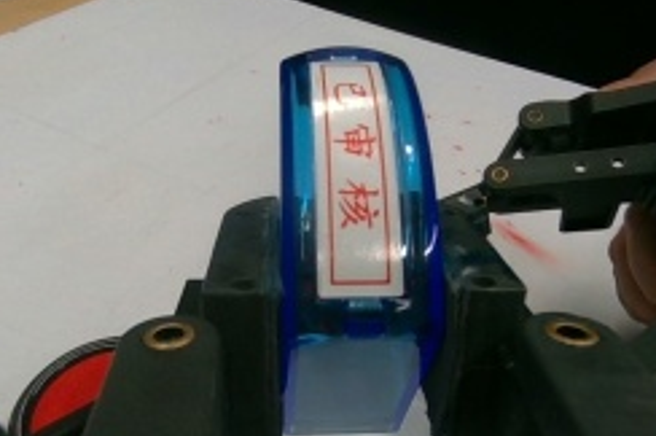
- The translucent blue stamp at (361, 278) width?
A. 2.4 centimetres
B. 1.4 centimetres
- A.
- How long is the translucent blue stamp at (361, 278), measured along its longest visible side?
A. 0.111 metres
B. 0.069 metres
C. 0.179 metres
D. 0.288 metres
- B.
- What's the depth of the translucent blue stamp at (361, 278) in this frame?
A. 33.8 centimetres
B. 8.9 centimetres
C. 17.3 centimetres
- B.
